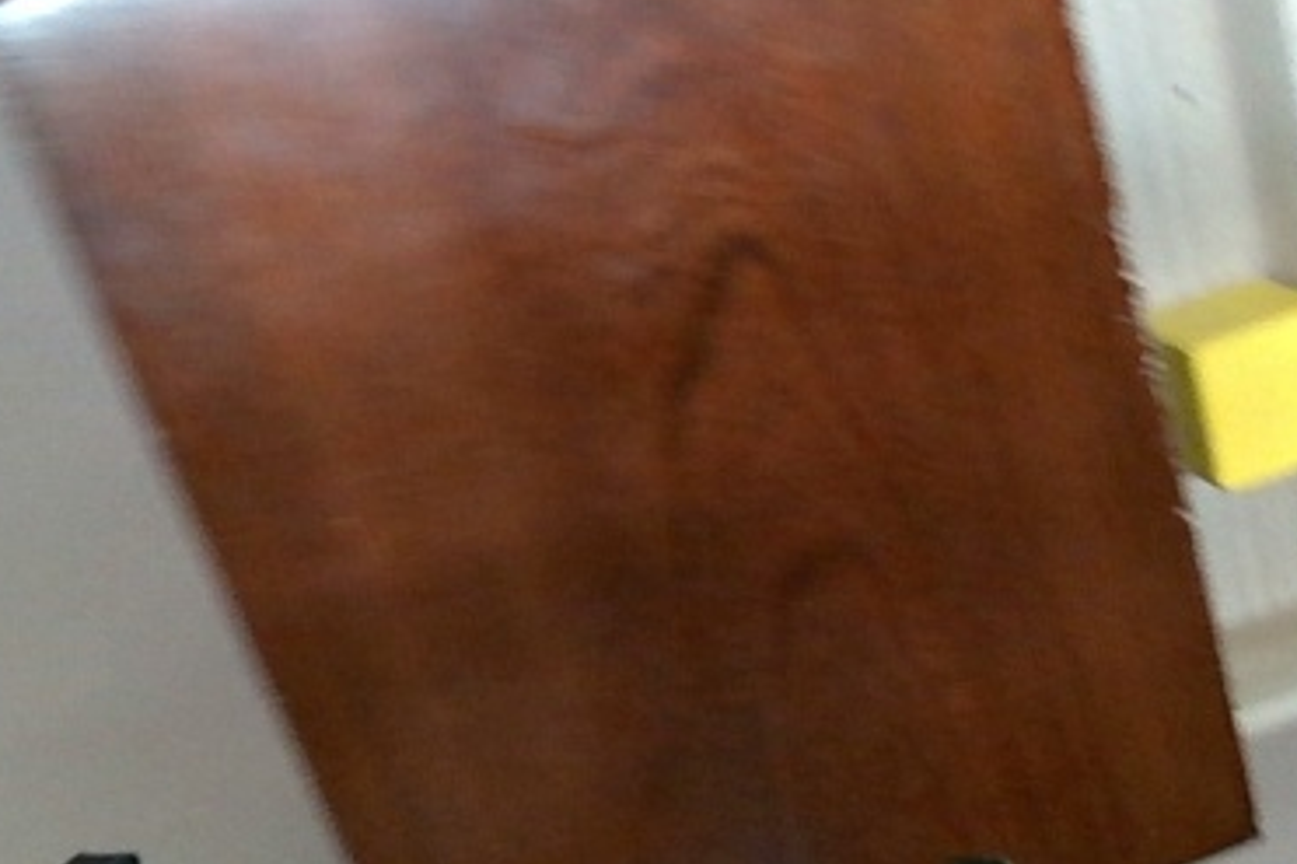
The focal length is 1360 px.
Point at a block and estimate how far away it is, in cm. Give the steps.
Location: (1260, 372)
Opposite edges: (1238, 284), (1282, 478)
Apparent size = sqrt((1282 - 1238)^2 + (478 - 284)^2) = 199 px
Physical size ≈ 6.5 cm
Depth = focal length * physical size / apparent size = 1360 * 6.5 / 199 = 44.4 cm
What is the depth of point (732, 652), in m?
0.37
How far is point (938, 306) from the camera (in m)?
0.36
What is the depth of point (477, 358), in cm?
34.7
